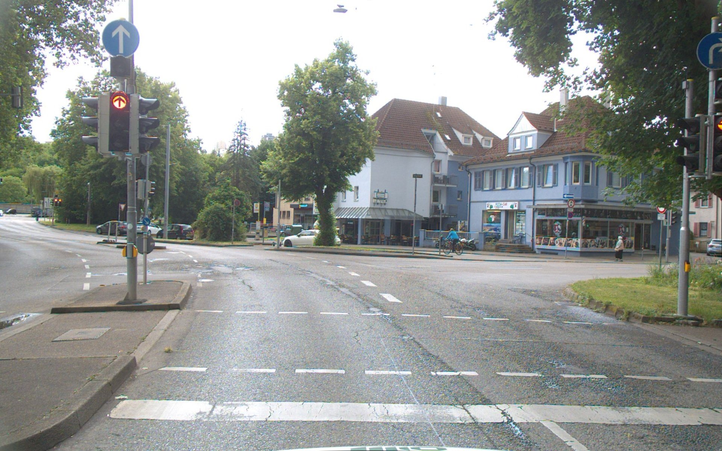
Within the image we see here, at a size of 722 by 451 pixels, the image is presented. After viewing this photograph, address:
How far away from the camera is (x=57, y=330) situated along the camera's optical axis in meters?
8.43

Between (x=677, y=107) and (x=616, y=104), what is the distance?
16.5 feet

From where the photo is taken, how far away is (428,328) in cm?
904

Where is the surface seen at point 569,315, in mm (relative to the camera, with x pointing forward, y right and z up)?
(11204, 3745, -1651)

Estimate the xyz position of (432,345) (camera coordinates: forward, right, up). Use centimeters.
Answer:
(768, 83, -150)

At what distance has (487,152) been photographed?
54611 millimetres

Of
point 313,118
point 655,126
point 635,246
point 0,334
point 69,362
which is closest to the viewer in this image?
point 69,362

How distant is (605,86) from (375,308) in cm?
1002

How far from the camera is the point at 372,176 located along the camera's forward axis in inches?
2226

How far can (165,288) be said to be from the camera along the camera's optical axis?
12.5 m

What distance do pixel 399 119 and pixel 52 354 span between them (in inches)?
2209

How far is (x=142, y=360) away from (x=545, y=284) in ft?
47.9

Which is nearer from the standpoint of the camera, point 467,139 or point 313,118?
point 313,118

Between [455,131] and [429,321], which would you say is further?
[455,131]

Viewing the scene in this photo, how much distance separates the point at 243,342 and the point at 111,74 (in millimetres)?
4630

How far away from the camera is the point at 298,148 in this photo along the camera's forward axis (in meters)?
37.0

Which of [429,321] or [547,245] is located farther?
[547,245]

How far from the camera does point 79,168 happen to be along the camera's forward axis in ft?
235

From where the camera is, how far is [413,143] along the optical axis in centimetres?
5874

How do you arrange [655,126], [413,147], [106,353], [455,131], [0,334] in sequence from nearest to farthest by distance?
[106,353] → [0,334] → [655,126] → [413,147] → [455,131]

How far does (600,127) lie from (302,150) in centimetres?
2531

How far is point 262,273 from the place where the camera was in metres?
18.1

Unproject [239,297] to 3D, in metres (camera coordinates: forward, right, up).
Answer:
(12.16, -2.55, -1.44)
